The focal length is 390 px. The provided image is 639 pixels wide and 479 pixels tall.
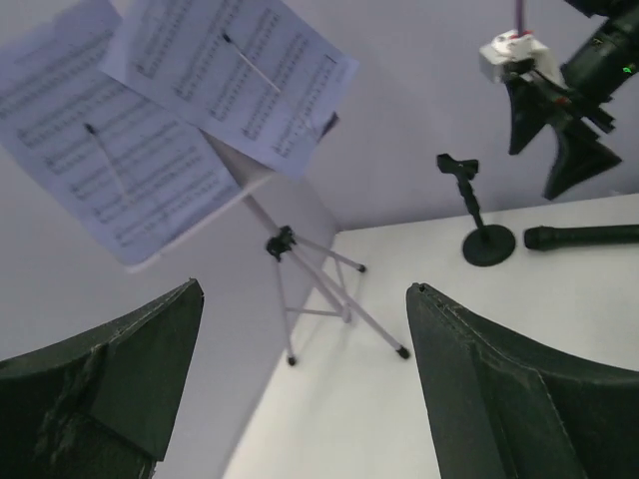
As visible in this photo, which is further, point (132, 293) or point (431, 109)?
point (431, 109)

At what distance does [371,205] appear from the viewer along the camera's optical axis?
1.063 metres

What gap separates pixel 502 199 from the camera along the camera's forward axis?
0.892m

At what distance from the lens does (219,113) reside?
21.70 inches

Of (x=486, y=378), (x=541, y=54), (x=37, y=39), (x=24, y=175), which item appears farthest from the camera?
(x=24, y=175)

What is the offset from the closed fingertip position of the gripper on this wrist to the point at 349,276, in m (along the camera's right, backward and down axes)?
(0.077, -0.844, 0.064)

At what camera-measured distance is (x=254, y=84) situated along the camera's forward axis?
558mm

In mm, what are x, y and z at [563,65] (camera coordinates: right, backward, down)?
(249, -398, -184)

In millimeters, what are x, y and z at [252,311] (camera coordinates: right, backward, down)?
(-158, -881, 152)

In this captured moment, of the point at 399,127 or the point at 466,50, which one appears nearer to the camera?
the point at 466,50

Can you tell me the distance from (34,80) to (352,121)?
0.598m

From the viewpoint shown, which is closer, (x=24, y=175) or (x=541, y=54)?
(x=541, y=54)

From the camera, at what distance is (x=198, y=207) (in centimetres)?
57.6

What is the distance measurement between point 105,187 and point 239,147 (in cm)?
19.0

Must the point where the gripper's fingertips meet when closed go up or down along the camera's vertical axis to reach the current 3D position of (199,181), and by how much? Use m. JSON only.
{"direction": "up", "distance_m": 0.111}

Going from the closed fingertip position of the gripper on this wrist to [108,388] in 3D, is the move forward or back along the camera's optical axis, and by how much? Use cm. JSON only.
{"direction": "back", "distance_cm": 6.7}

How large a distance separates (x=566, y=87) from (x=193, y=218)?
0.487 m

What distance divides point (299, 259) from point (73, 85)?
41.1cm

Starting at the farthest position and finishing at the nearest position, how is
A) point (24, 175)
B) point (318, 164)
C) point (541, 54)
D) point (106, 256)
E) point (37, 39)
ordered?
point (318, 164), point (106, 256), point (24, 175), point (37, 39), point (541, 54)

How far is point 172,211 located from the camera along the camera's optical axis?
1.875ft

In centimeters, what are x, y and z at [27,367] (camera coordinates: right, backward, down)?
(-5.5, -7.2, 2.3)

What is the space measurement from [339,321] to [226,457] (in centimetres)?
36.7

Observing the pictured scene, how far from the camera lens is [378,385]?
2.414 ft

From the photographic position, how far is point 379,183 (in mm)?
994

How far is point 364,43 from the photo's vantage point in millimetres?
744

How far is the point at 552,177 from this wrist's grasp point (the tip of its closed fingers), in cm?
39.3

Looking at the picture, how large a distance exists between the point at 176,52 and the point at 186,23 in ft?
0.125
